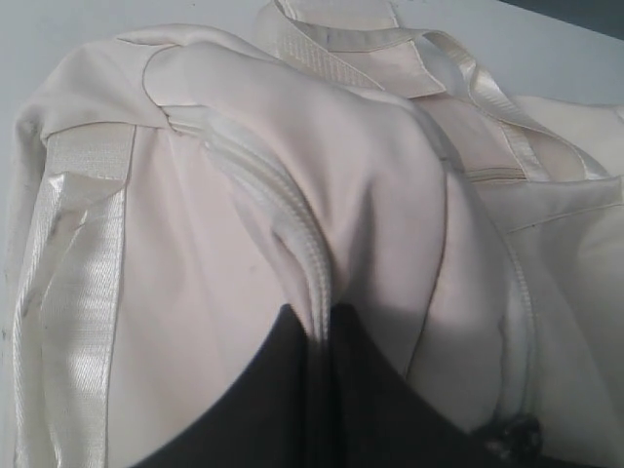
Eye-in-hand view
Let me check the distance from pixel (x=566, y=126) to pixel (x=28, y=30).
(A) 402cm (B) 38cm (C) 84cm (D) 184cm
Answer: B
the depth at pixel (x=286, y=315)?
(A) 7cm (B) 11cm
Answer: B
Give me the range from the camera to pixel (x=566, y=126).
(A) 20cm (B) 39cm
Answer: B
How far would I have to move to get from pixel (x=286, y=315) to pixel (x=392, y=413) in a straight line?
(A) 4cm (B) 3cm (C) 2cm
Answer: A
Which one is more distant from the lens: pixel (x=37, y=124) or pixel (x=414, y=446)?
(A) pixel (x=37, y=124) (B) pixel (x=414, y=446)
Answer: A
Depth to pixel (x=73, y=251), please.
(A) 73cm (B) 123cm (C) 43cm (D) 25cm
Answer: D
If I'm looking through this camera, how far away is pixel (x=28, y=30)?
(A) 52cm (B) 97cm (C) 180cm (D) 28cm
Answer: D
depth of pixel (x=392, y=413)
(A) 11cm (B) 7cm (C) 4cm (D) 3cm
Answer: B
